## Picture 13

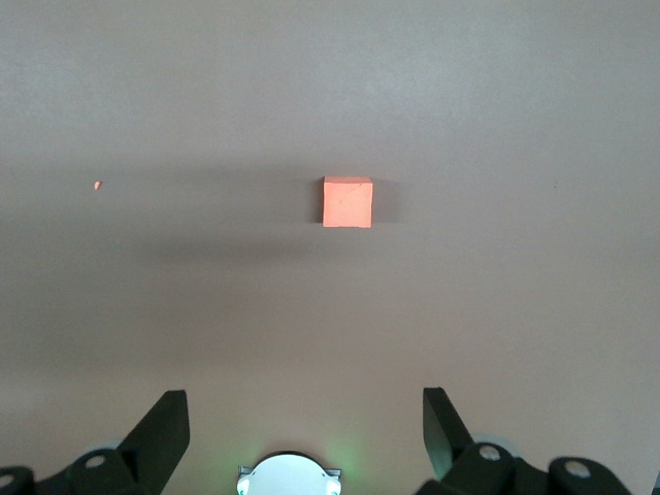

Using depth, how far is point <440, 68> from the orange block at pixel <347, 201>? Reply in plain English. It comes to 21.4 centimetres.
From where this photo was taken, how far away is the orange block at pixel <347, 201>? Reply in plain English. Around 51.7 centimetres.
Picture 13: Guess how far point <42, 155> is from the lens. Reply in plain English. It's about 55.5 centimetres away.
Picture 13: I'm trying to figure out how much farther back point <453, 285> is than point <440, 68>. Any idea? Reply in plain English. by 9.6 centimetres
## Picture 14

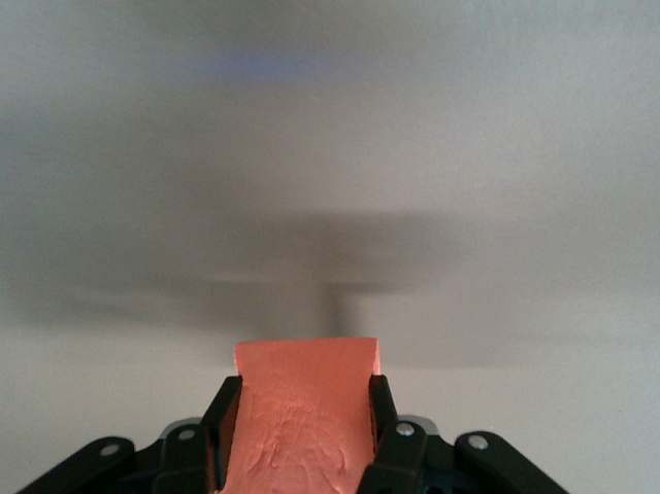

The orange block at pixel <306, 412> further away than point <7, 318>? No
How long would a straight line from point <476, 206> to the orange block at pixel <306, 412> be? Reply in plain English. Roughly 10.9 centimetres in a straight line.
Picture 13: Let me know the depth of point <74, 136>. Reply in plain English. Maybe 54.7 centimetres.
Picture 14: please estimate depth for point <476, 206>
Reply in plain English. It's roughly 17.2 centimetres from the lens.
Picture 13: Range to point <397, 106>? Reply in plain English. Estimated at 53.5 centimetres.
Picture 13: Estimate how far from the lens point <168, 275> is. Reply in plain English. Roughly 61.2 centimetres.
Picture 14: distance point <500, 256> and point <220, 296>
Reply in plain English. They're about 14.1 centimetres apart.
